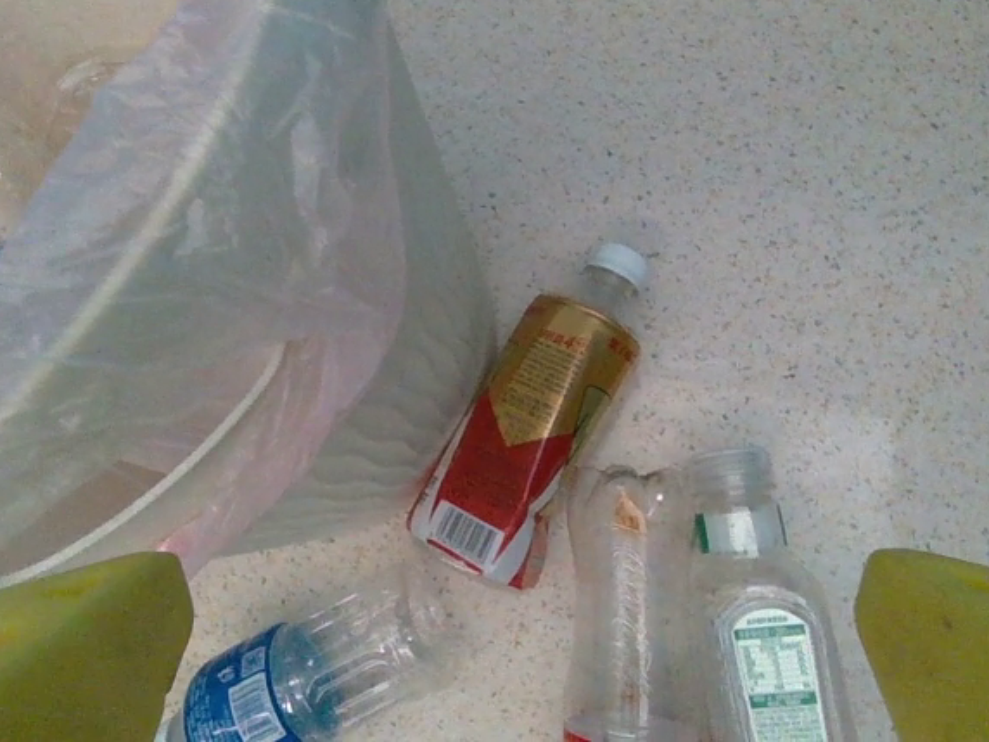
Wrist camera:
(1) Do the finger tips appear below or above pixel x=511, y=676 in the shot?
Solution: In the shot, the finger tips are above pixel x=511, y=676.
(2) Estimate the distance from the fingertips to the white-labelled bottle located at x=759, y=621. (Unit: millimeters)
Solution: From the end effector fingertips to the white-labelled bottle located at x=759, y=621 it is 236 mm.
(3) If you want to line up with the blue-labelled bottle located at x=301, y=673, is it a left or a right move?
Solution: In the photo, the blue-labelled bottle located at x=301, y=673 is found to the left of the gripper.
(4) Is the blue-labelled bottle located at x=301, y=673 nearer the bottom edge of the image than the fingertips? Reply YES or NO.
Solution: YES.
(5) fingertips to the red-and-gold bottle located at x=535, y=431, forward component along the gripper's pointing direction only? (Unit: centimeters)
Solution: Along where the gripper points, the separation between its tips and the red-and-gold bottle located at x=535, y=431 is 19.3 cm.
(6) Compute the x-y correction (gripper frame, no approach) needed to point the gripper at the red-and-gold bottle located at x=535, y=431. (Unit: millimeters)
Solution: The in-plane displacement from the gripper axis to the red-and-gold bottle located at x=535, y=431 amounts to 9 mm right and 107 mm down.
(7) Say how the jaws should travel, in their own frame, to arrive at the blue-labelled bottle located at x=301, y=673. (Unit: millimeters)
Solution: In the end effector's own frame, reaching the blue-labelled bottle located at x=301, y=673 takes a move of 103 mm left, 217 mm down and 149 mm forward.
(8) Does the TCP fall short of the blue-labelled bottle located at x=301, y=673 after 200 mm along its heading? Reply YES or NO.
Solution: NO
